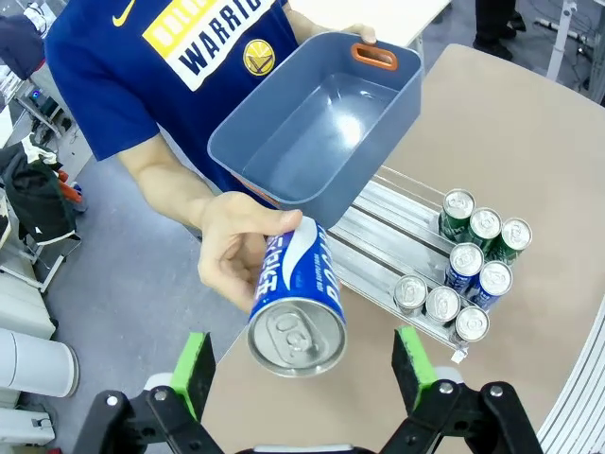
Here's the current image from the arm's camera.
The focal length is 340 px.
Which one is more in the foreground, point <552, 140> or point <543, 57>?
Point <552, 140>
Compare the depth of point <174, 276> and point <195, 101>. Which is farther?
Point <174, 276>
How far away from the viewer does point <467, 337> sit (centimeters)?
Around 43.6 centimeters
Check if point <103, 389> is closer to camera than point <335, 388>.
Nope
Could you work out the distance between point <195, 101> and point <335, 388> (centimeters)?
Around 55.9 centimeters
